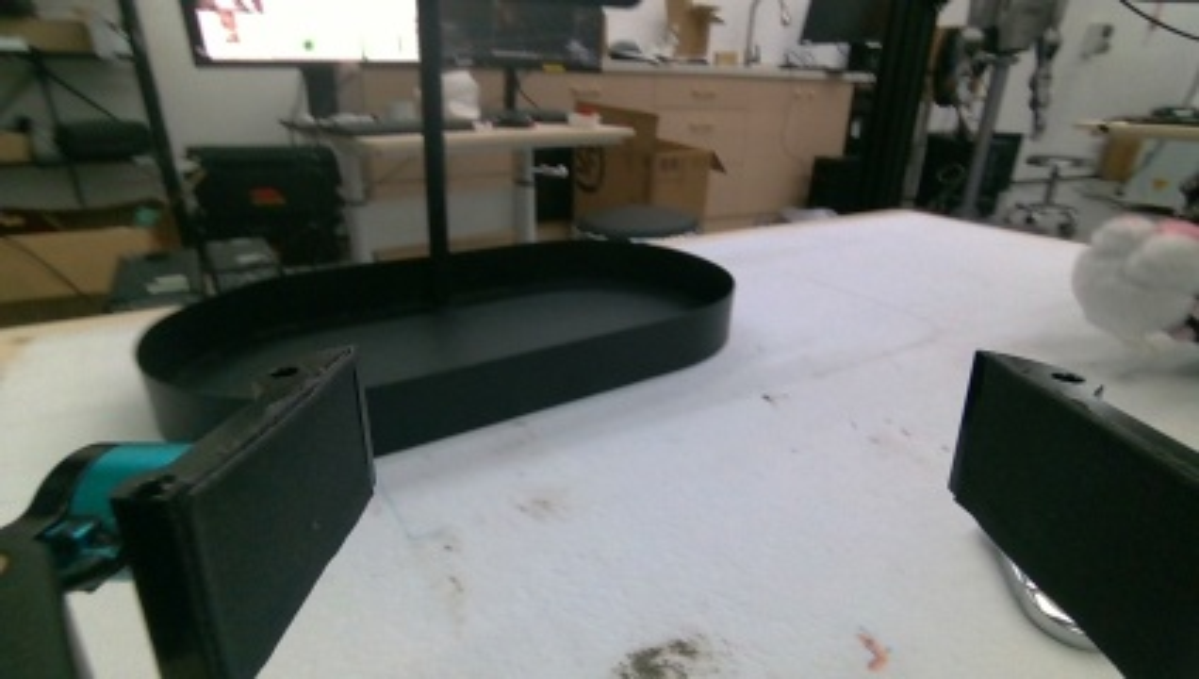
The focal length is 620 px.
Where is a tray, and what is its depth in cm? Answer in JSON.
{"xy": [566, 355], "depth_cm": 26.4}
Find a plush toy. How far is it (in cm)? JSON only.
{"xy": [1141, 267], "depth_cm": 29.3}
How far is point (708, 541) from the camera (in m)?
0.194
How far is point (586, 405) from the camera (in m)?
0.274
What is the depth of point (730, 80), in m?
2.971
